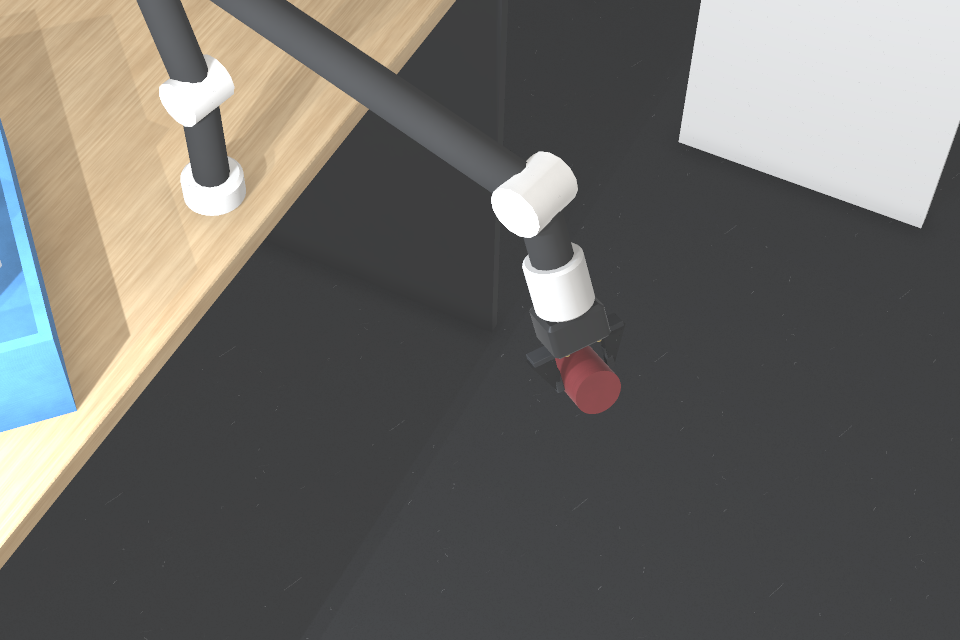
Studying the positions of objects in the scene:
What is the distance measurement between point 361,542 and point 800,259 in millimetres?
998

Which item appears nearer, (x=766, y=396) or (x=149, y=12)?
(x=149, y=12)

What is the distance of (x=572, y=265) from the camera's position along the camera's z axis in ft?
4.600

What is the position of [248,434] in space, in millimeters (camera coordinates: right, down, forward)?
(-392, 194, 2599)

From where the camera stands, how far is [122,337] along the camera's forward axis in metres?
1.629

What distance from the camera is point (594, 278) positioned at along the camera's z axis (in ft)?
9.268

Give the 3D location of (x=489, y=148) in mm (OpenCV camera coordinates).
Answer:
(9, -154, 1376)

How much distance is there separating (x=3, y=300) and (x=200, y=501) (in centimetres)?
92.0

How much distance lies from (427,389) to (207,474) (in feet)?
1.322

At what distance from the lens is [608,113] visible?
3.097 m

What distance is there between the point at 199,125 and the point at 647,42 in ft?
5.770

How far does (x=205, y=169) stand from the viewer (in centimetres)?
169.6

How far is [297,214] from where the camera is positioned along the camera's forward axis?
9.067 ft

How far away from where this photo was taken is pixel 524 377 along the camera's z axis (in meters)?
2.682

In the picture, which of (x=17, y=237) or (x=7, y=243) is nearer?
(x=17, y=237)

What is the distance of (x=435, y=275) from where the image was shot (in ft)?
8.855

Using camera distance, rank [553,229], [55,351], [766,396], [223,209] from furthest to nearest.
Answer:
[766,396] → [223,209] → [55,351] → [553,229]
